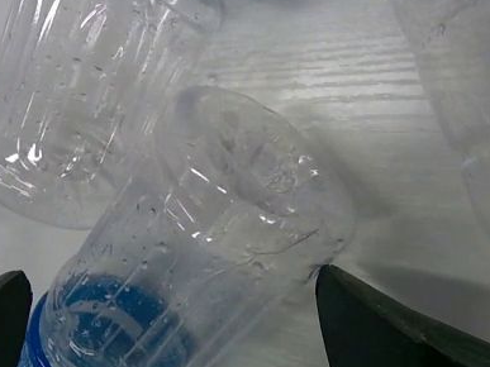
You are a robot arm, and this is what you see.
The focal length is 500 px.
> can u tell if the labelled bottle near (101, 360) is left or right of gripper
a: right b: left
b: left
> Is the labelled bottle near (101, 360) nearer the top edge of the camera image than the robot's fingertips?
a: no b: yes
a: no
